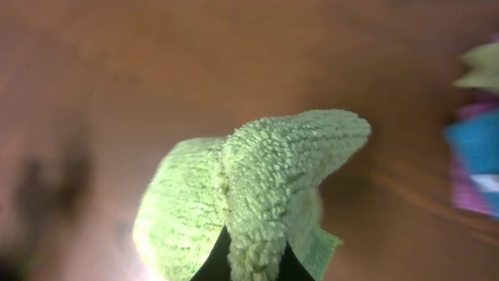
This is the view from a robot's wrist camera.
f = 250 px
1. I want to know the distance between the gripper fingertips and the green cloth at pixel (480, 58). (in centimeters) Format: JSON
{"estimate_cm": 38}
